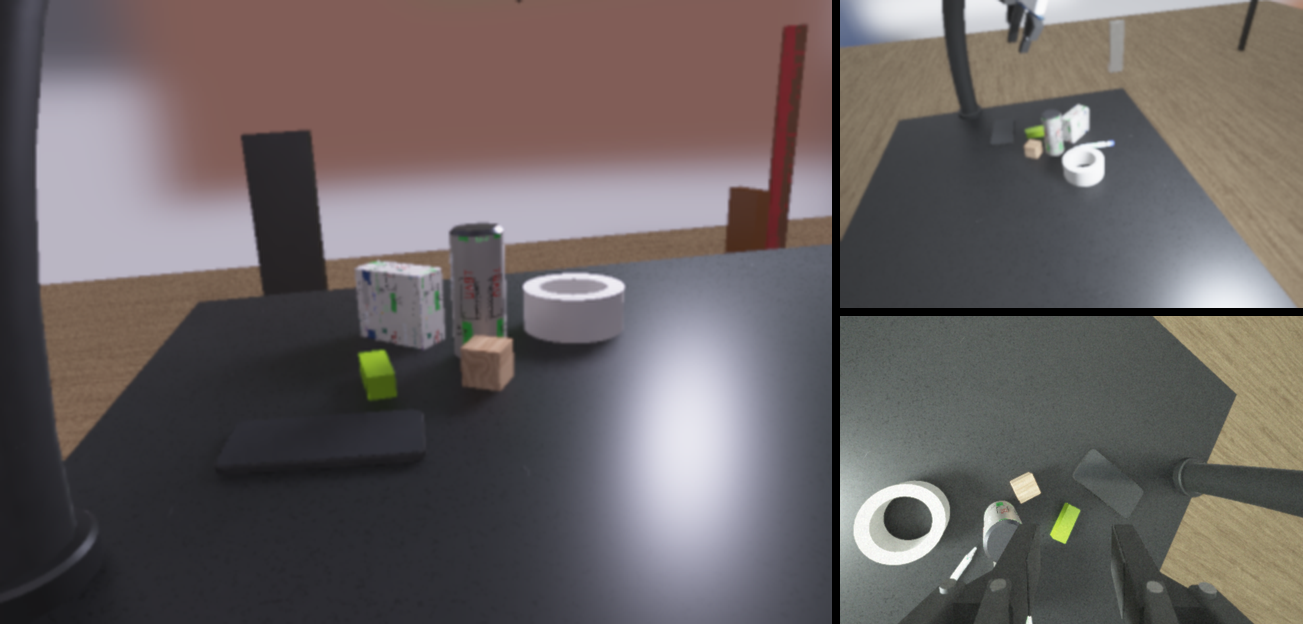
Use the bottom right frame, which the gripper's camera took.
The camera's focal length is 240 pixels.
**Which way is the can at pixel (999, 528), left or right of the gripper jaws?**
Left, judging by the image.

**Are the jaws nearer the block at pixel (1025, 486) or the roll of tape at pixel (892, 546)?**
The nearer one: the block.

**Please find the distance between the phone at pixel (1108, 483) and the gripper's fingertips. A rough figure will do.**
About 38 cm from the phone at pixel (1108, 483).

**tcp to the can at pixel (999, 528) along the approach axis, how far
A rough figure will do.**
Around 17 cm forward.

